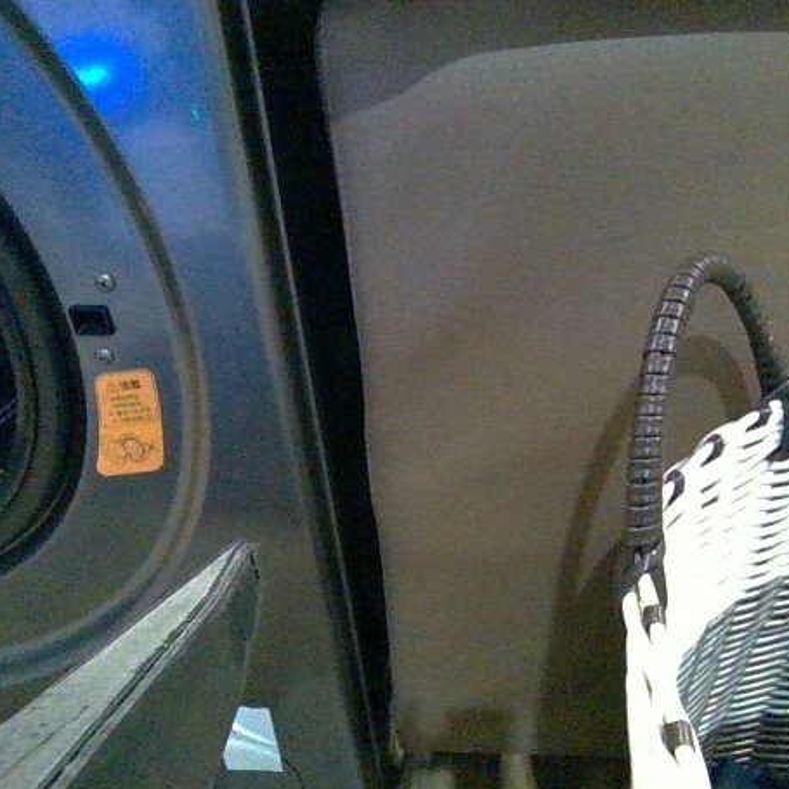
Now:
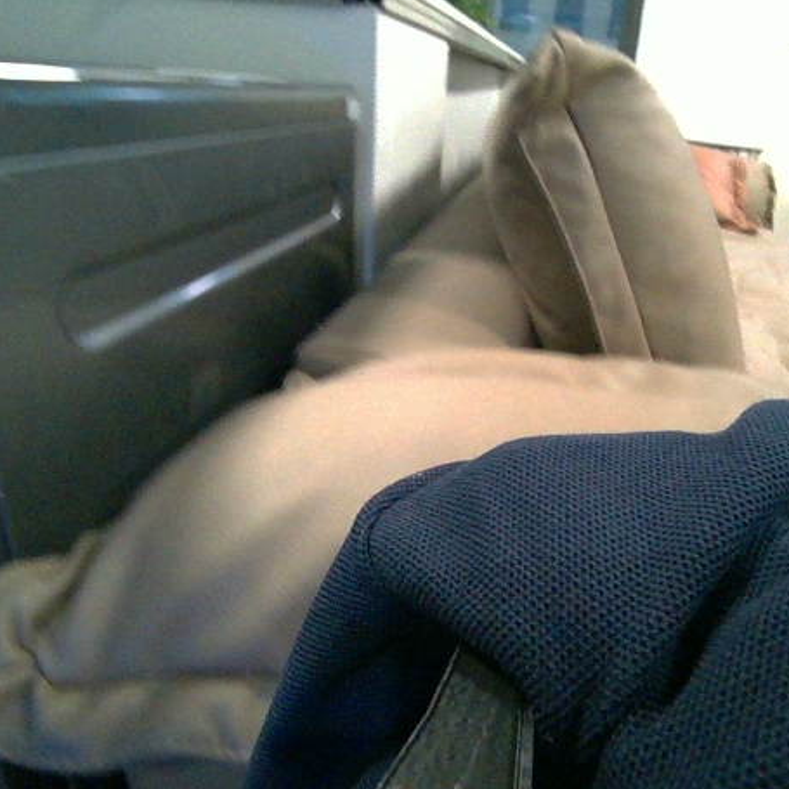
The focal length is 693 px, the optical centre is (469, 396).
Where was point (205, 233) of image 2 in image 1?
out of view
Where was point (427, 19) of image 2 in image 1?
out of view
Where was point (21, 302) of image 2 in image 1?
out of view
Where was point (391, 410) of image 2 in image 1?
out of view
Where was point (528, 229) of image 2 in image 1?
out of view
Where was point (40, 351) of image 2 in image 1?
out of view
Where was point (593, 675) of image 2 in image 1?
moved
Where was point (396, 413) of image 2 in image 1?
out of view
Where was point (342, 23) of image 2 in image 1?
out of view
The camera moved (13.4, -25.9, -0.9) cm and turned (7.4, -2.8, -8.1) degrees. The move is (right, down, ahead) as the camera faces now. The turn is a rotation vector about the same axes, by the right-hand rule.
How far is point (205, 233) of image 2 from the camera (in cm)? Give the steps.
In image 1: out of view, so can't triangulate
Depth ≈ 39.9 cm
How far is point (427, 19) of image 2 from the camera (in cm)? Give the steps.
In image 1: out of view, so can't triangulate
Depth ≈ 86.5 cm
